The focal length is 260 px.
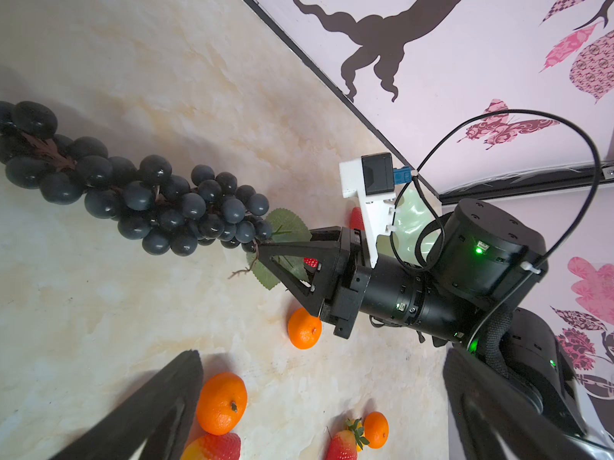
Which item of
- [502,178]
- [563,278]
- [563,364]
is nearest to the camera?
[563,364]

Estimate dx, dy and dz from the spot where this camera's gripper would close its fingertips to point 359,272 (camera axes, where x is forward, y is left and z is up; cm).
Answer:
(10.5, -3.7, 1.6)

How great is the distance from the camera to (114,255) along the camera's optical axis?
0.663 ft

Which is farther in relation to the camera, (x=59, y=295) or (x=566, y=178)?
(x=566, y=178)

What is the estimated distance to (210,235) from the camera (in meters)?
0.195

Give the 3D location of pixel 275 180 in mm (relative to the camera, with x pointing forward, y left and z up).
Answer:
(319, 38, 58)

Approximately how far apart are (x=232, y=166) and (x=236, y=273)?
0.106 metres

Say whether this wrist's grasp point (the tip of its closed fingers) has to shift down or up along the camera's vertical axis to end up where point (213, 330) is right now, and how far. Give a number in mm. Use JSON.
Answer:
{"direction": "down", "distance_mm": 41}

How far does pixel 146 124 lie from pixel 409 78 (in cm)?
42.8

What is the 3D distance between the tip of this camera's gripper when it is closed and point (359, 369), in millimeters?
367

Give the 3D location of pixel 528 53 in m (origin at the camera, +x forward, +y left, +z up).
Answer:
(0.377, -0.353, 0.262)

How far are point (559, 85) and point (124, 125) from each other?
25.67 inches

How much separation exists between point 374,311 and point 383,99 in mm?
413

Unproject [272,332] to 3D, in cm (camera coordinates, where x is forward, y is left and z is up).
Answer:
(30.0, 3.8, -10.8)

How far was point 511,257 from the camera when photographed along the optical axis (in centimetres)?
18.0

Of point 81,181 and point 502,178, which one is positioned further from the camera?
point 502,178

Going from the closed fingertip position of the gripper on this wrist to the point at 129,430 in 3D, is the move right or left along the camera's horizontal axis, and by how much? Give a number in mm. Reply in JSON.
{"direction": "left", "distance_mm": 49}

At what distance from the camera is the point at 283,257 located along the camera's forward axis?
9.75 inches

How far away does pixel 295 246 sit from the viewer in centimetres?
23.0

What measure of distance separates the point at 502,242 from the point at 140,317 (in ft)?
0.907

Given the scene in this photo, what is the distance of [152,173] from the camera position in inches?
6.88

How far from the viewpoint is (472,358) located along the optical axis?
8.1 centimetres

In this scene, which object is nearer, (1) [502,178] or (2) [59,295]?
(2) [59,295]

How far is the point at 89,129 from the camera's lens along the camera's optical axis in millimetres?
196

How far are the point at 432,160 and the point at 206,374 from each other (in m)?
0.689

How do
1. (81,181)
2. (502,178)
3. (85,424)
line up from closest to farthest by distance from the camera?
(81,181) → (85,424) → (502,178)

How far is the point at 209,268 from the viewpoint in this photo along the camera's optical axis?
0.253m
